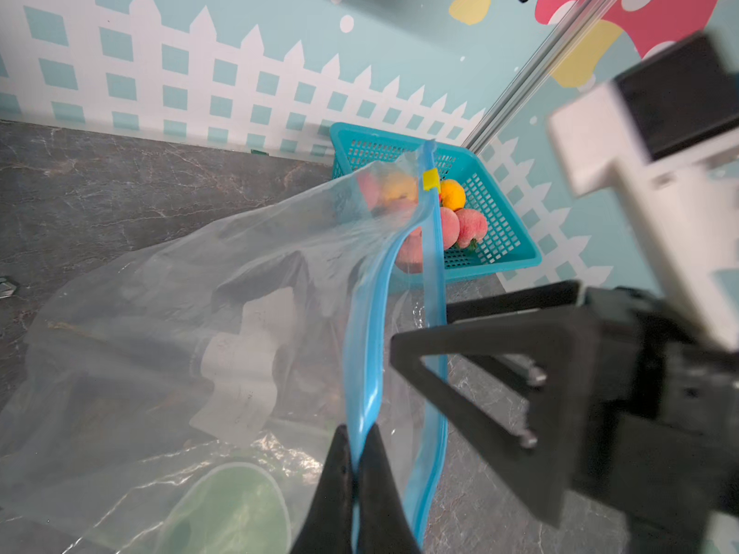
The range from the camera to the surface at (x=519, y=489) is 4.4 inches.
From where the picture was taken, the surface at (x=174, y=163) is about 16.0 inches away.
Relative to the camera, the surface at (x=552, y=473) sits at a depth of 4.1 inches.
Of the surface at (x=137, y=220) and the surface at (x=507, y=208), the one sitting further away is the surface at (x=507, y=208).
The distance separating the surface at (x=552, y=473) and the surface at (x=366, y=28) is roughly 20.9 inches.
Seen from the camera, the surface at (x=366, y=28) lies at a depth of 17.6 inches.
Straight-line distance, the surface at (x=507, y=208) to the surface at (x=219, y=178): 20.1 inches.
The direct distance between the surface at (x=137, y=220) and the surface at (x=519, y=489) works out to 16.5 inches.
